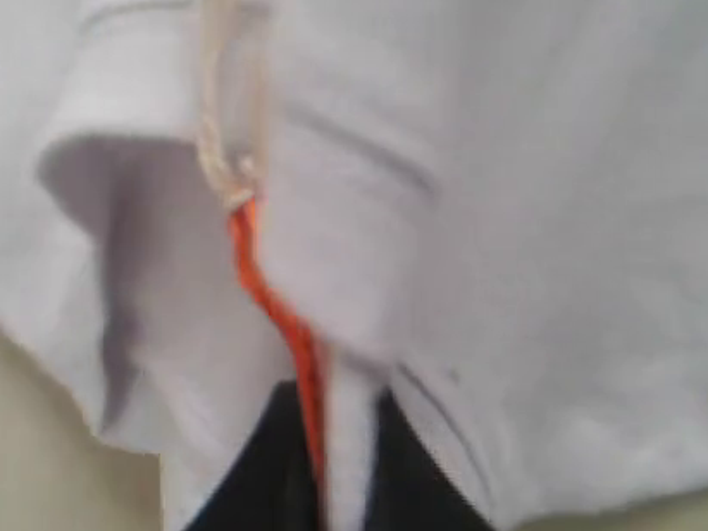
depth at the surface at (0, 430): 20 centimetres
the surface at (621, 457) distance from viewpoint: 18 centimetres
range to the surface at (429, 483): 9 centimetres
